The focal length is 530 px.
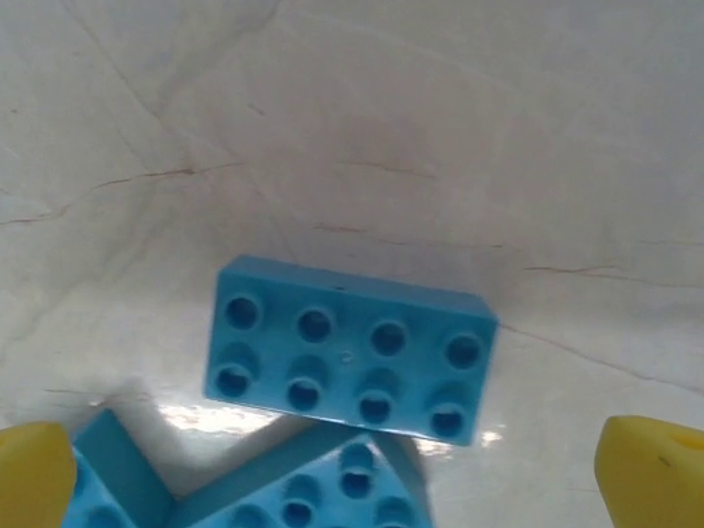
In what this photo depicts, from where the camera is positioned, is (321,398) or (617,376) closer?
(321,398)

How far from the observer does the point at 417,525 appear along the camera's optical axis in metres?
0.127

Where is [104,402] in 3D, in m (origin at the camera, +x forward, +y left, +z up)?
(0.144, 0.069, -0.039)

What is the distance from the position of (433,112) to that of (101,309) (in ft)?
0.331

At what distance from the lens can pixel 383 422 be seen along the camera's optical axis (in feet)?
0.391

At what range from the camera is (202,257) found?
136 millimetres

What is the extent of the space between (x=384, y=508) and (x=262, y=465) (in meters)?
0.034

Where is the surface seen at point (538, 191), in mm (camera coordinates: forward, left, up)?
(130, -45, 18)

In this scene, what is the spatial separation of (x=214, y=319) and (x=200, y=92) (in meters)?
0.056

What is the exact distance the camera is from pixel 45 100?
12.9 centimetres

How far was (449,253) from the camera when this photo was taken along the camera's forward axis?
0.134m

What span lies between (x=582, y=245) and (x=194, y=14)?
4.36 inches

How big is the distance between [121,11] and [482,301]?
0.114 metres

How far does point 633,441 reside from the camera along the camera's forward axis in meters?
0.086

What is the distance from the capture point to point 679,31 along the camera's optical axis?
4.83 inches

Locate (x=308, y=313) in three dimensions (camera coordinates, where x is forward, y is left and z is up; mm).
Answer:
(118, 10, -11)

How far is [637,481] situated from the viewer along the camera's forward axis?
85mm

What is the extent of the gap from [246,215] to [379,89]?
1.79 inches

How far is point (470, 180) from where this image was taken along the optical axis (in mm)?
130
